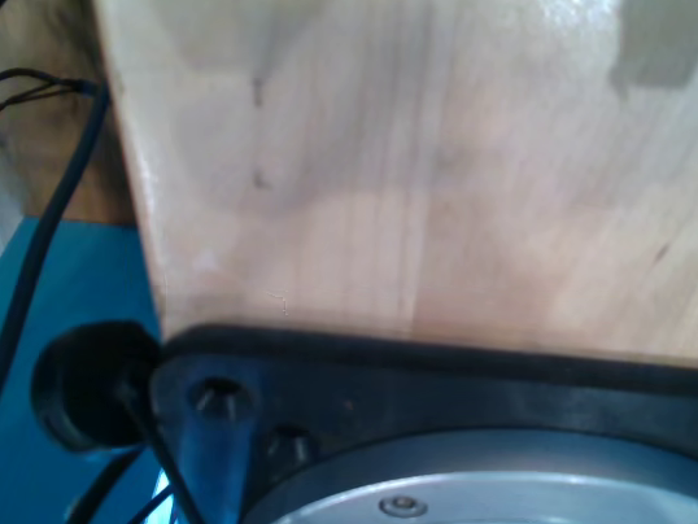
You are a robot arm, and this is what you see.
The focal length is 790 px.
How far away from the viewer does the pale wooden board at (x=449, y=148) sit? 4.1 inches.
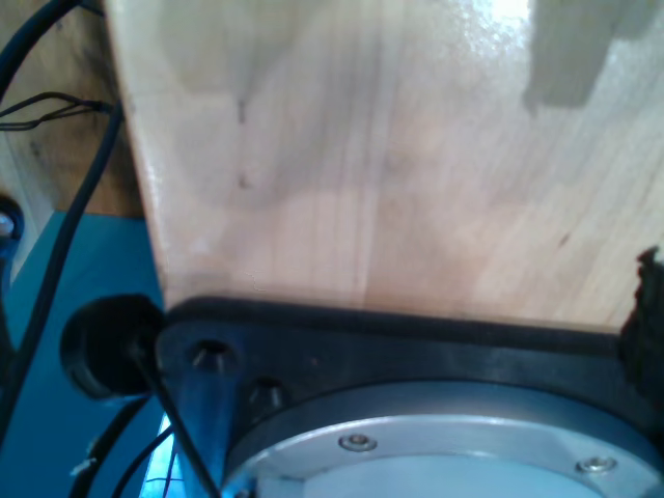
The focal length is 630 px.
How far away from the viewer does the spot at pixel (x=616, y=70) sit? 3.6 inches.
